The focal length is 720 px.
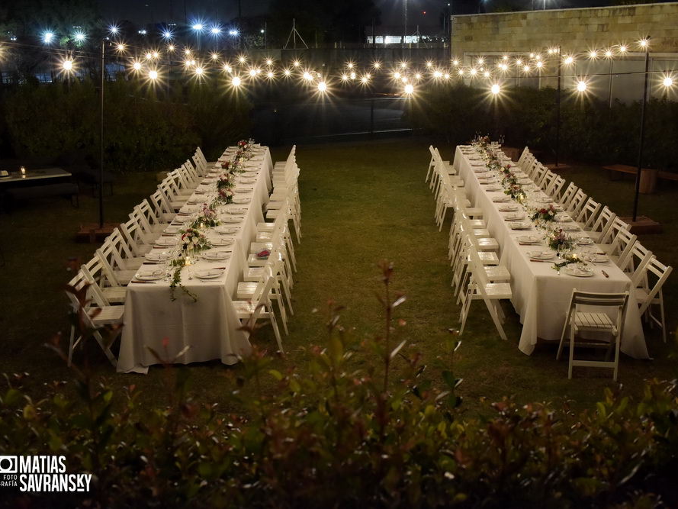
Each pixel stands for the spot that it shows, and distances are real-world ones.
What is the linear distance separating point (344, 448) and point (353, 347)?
0.45m

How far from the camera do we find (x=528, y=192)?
1078cm

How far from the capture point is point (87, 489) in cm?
276

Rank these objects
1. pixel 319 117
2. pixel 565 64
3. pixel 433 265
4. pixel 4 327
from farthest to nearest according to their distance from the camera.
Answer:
pixel 319 117 > pixel 565 64 > pixel 433 265 > pixel 4 327

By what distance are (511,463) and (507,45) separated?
2061 cm

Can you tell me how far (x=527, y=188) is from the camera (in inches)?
438

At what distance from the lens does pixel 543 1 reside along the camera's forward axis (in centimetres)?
3726

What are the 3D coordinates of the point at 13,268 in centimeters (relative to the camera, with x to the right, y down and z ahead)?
(-441, 19, 984)

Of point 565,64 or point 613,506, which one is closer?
point 613,506

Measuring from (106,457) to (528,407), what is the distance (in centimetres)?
170

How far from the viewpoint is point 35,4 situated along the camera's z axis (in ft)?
158

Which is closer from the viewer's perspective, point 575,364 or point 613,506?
point 613,506

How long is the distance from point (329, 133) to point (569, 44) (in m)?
8.14

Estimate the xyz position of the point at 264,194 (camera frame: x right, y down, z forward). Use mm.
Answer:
(-1345, -1085, 12964)

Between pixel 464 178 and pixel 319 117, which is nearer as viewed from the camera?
pixel 464 178

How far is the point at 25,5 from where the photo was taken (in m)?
47.8

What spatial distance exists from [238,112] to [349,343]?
16.6m

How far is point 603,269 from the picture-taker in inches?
278

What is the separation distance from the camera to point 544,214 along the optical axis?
28.0 ft

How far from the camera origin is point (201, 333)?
22.2 feet

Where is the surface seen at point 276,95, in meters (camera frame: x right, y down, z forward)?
(-2.77, -7.08, 31.95)

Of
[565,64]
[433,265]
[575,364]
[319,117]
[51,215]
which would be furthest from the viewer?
[319,117]

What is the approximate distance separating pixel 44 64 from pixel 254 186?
123 ft
